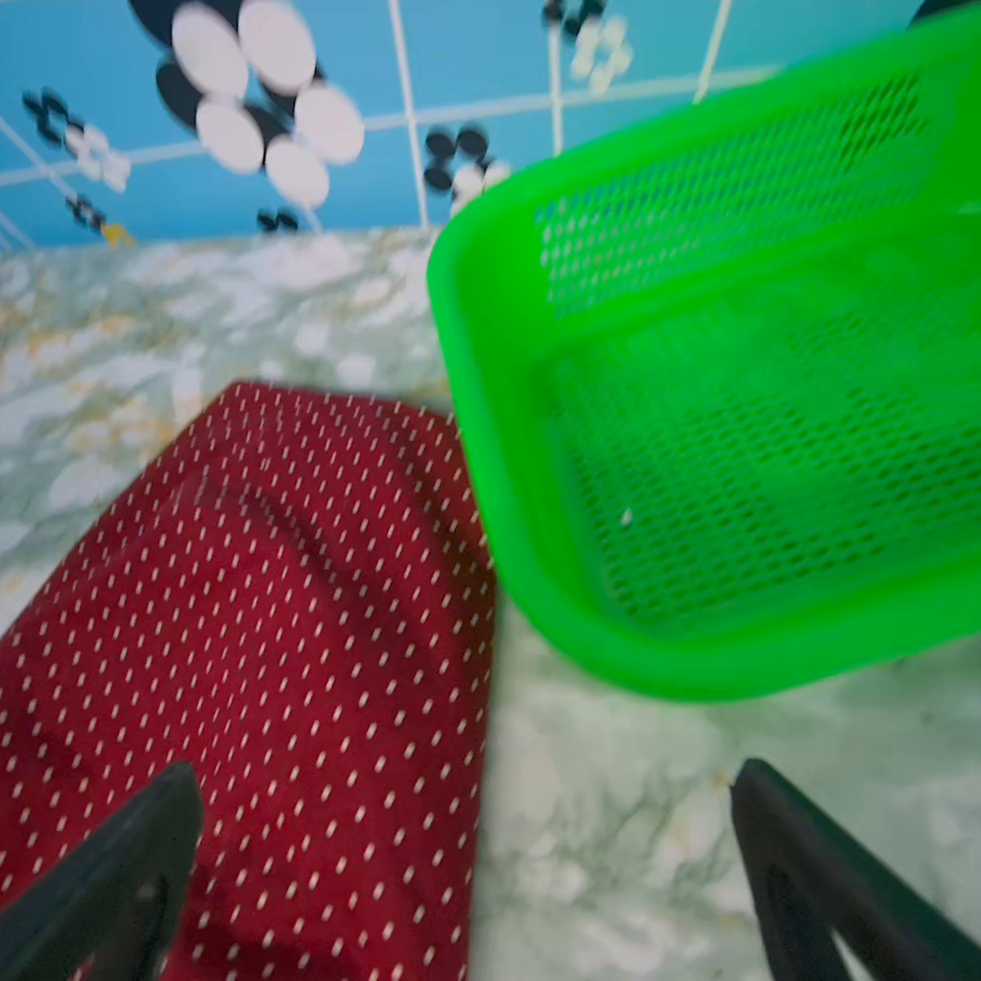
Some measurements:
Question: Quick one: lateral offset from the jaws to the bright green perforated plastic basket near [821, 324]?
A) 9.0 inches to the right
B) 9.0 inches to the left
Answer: A

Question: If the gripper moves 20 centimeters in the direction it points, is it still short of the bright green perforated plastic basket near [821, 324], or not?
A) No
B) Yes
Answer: B

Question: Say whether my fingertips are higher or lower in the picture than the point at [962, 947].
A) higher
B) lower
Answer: A

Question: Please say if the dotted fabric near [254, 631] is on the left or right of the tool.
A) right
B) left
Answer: B

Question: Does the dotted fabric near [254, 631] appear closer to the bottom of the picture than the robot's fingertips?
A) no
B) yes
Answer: A

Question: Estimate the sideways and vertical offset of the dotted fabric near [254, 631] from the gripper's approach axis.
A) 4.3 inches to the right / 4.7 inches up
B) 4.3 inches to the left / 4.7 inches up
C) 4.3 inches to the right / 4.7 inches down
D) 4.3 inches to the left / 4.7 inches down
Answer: D

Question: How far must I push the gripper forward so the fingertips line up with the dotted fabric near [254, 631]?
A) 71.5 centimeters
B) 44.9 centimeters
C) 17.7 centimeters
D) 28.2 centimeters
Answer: C

